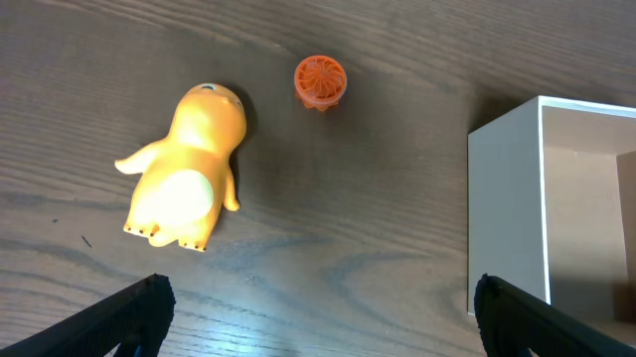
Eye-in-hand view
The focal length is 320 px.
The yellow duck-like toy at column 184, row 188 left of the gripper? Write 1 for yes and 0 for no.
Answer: 1
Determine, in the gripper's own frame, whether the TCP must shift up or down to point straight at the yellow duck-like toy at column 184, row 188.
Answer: down
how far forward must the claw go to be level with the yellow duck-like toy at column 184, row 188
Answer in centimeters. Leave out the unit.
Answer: 14.2
